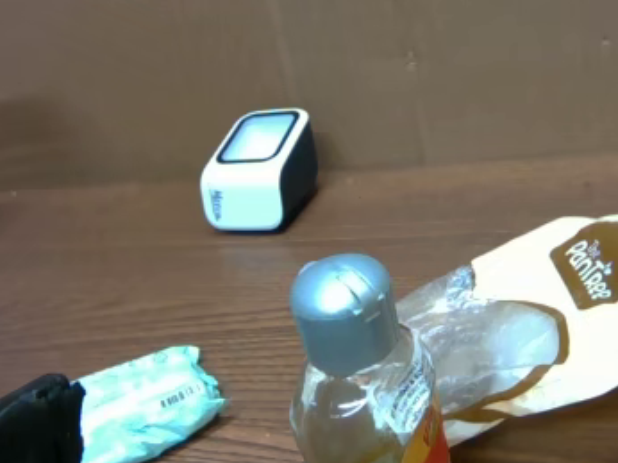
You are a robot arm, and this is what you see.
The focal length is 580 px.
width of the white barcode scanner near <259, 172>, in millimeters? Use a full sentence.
A gripper closing on the white barcode scanner near <259, 172> needs an opening of about 116 millimeters.

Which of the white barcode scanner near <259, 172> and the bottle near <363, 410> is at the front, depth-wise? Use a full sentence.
Weighing the white barcode scanner near <259, 172> against the bottle near <363, 410> for camera distance, the nearer is the bottle.

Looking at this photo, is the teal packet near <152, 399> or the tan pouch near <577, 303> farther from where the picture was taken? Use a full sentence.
Of the teal packet near <152, 399> and the tan pouch near <577, 303>, the camera is farther from the teal packet.

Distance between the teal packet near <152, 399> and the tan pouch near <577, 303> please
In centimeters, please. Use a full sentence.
The straight-line distance between the teal packet near <152, 399> and the tan pouch near <577, 303> is 25.3 centimeters.

